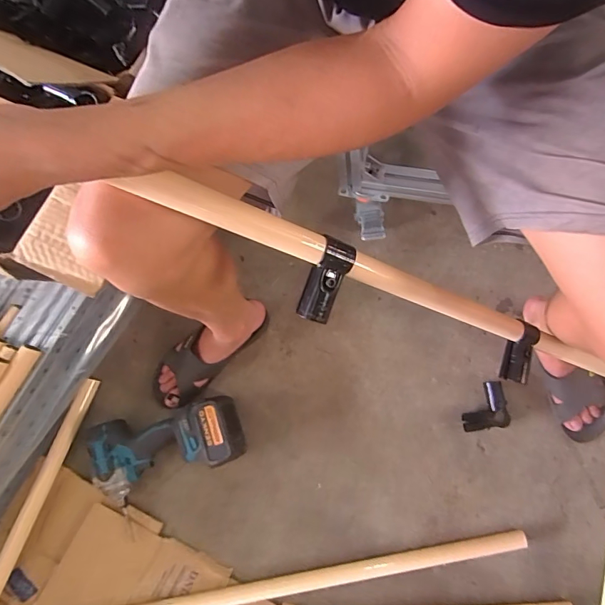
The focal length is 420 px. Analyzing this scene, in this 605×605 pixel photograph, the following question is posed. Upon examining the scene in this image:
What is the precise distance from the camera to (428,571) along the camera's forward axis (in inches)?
27.55

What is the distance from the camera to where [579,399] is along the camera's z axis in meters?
0.657

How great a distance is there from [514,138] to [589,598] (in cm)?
74.2

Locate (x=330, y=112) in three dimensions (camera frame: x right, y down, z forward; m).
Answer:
(0.020, -0.120, 0.261)

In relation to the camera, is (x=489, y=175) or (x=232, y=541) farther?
(x=232, y=541)

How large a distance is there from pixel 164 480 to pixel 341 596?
0.364 meters

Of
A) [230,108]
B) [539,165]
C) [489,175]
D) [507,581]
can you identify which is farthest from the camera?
[507,581]

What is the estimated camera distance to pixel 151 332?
0.858 meters

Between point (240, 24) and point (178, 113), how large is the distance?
0.156 m

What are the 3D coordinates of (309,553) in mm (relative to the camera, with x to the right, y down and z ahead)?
(20, 438, 740)

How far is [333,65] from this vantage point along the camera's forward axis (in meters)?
0.264

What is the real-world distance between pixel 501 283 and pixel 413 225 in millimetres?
209

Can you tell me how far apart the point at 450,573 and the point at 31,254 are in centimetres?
80.5

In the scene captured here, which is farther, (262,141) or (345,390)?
(345,390)

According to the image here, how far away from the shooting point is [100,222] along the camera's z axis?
13.40 inches

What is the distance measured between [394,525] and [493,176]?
0.622 m

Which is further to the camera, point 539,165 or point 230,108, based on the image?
point 539,165

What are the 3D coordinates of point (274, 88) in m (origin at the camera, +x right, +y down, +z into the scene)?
(-0.015, -0.135, 0.265)

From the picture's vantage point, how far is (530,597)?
653mm

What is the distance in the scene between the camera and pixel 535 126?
327 mm

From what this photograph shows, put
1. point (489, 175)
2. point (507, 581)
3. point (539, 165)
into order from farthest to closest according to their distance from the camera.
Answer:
point (507, 581) > point (489, 175) > point (539, 165)

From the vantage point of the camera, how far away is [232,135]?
0.887 ft

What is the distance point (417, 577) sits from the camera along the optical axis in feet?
2.295
